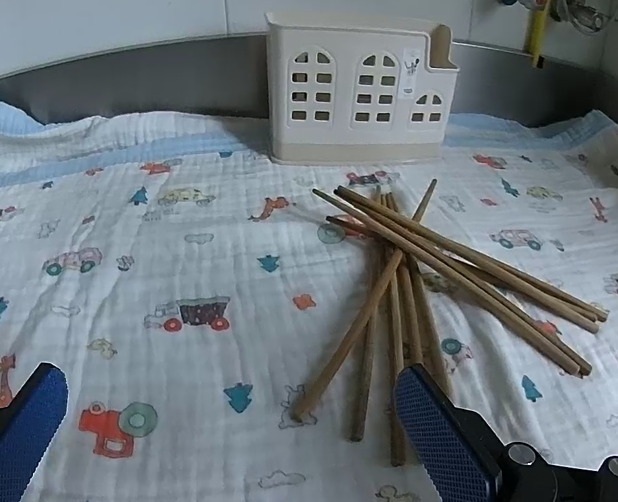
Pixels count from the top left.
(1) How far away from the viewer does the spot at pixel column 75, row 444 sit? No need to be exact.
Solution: 7 in or so.
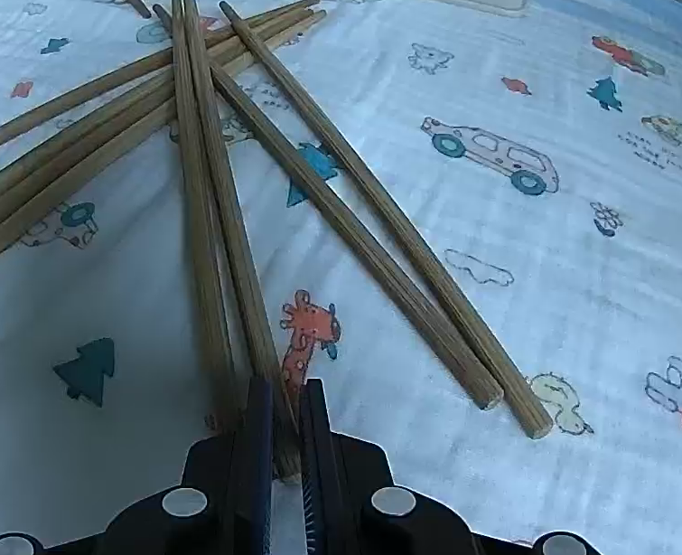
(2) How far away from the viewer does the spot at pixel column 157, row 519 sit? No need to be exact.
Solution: 3 in or so.
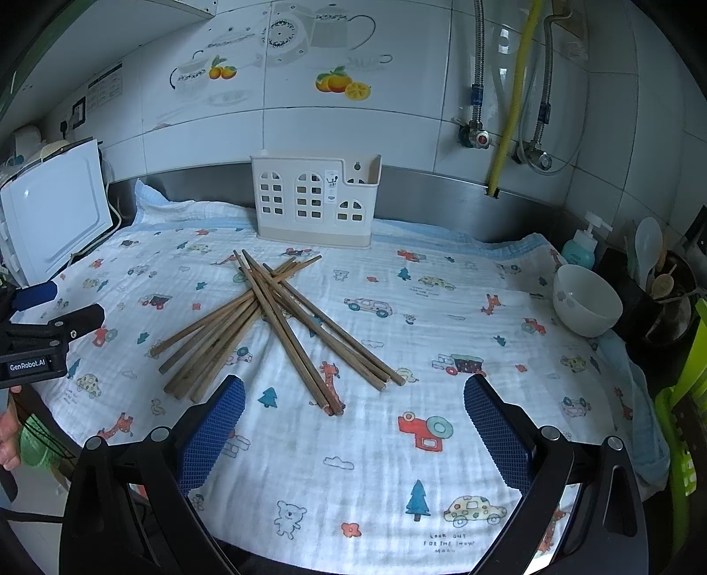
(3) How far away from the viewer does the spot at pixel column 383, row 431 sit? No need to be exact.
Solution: 8 in or so.
